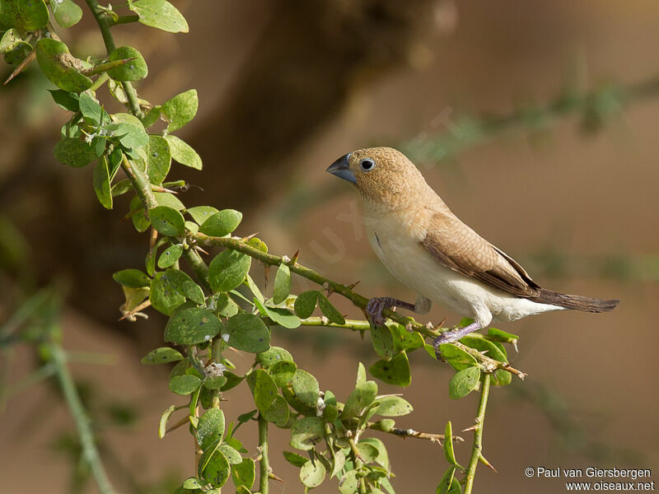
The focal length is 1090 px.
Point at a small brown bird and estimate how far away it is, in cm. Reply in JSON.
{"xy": [441, 251], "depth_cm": 35.4}
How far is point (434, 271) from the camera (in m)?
0.35
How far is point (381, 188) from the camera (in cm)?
35.5
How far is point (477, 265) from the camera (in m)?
0.36
